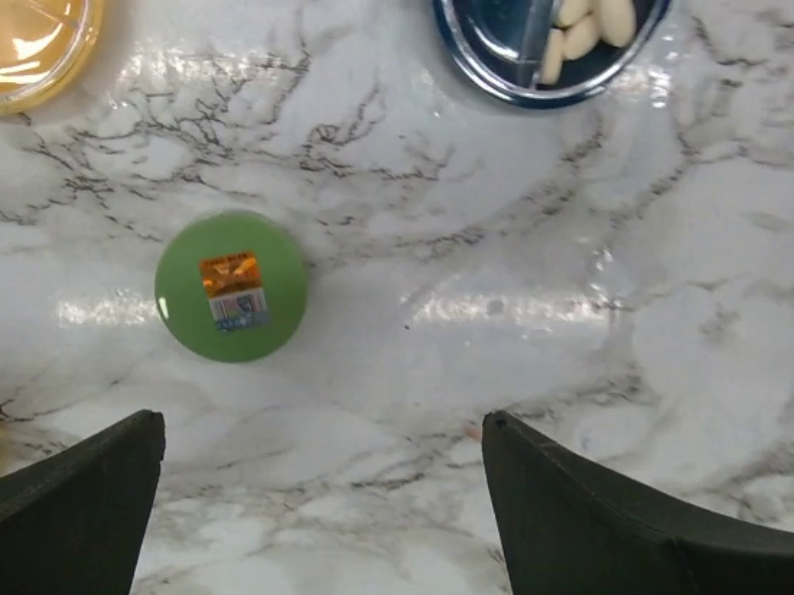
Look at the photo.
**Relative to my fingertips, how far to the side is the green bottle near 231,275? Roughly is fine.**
Left by 30 mm.

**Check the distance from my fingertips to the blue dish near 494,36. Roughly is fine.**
Around 129 mm.

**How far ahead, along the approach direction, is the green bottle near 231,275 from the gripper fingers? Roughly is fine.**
Around 54 mm.

